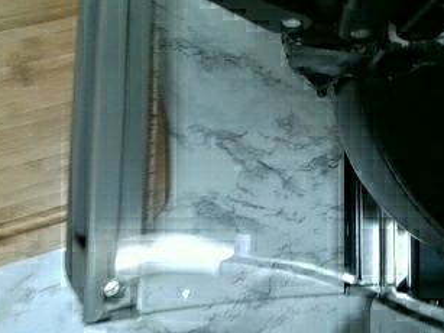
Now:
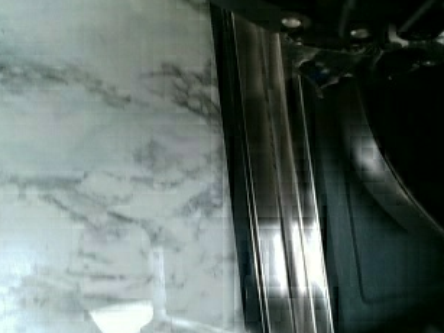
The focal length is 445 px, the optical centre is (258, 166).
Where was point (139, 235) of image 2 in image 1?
[275, 180]
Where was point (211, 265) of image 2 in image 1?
[323, 210]
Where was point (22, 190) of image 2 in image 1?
[206, 137]
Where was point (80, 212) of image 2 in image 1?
[240, 157]
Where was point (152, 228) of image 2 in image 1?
[285, 176]
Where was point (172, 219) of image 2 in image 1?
[299, 172]
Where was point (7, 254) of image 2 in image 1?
[193, 178]
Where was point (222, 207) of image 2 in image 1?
[336, 169]
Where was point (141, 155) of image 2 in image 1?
[282, 122]
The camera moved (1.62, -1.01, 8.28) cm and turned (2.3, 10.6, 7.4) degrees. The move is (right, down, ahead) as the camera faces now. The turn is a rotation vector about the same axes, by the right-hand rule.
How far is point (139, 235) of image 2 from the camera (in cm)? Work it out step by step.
Same point in image 1: (275, 180)
Lens distortion: small
Without the rotation = (275, 180) rotated by (-2.3, -10.6, -7.4) degrees = (195, 201)
Disparity in x = 195 − 139 = 56 px
Pixels from centre = 195 − 258 = -63 px
Depth = (focal length × move right − pixels from centre × move ahead) ÷ disparity = (445 × 1.62 − (-63) × 8.28) ÷ 56 = (720.9 − (-521.64)) ÷ 56 = 1242.54 ÷ 56 = 22.2 cm
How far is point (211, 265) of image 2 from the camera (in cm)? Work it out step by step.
Same point in image 1: (323, 210)
Lens distortion: small
Without the rotation = (323, 210) rotated by (-2.3, -10.6, -7.4) degrees = (247, 224)
Disparity in y = 224 − 265 = -41 px
Pixels from centre = 224 − 166 = 58 px
Depth = (focal length × move down − pixels from centre × move ahead) ÷ disparity = (445 × (-1.01) − 58 × 8.28) ÷ (-41) = (-449.45 − 480.24) ÷ (-41) = -929.69 ÷ (-41) = 22.7 cm
